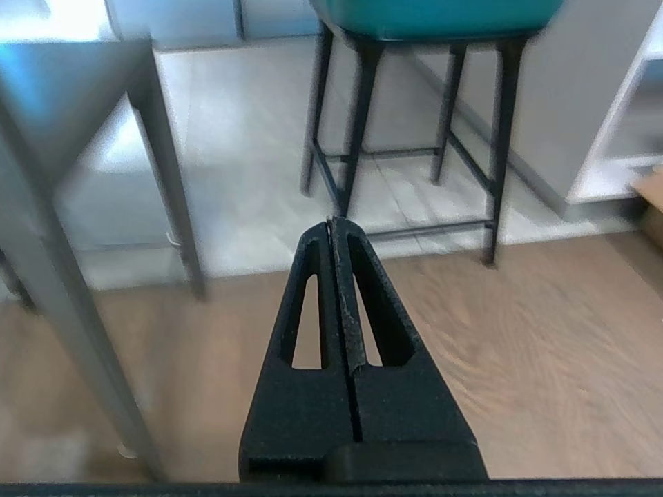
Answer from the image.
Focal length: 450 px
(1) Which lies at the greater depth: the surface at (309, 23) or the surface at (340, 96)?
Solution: surface at (309, 23)
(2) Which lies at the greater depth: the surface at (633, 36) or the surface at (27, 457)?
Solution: surface at (633, 36)
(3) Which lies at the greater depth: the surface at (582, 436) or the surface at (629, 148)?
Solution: surface at (629, 148)
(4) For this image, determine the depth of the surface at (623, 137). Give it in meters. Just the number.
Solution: 1.40
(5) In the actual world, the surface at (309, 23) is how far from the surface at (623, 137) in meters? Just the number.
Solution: 1.73
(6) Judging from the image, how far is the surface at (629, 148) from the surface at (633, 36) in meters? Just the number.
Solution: 0.51
